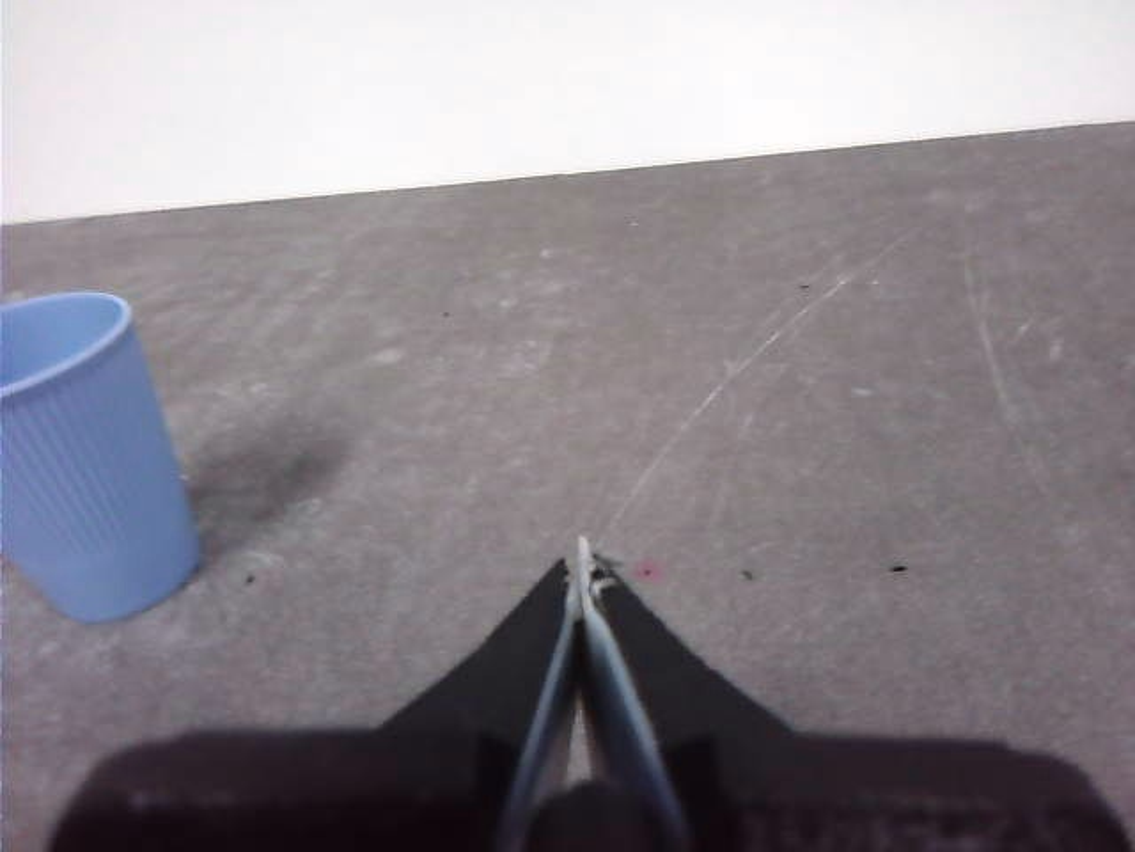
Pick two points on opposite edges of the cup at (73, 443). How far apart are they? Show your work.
Real size ~ 12.5 cm
Edges: (36, 298), (119, 618)
Size in the image = sqrt((119 - 36)**2 + (618 - 298)**2) = 331 px
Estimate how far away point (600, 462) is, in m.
0.36
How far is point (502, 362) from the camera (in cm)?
44.5
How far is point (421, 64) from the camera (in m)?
0.68
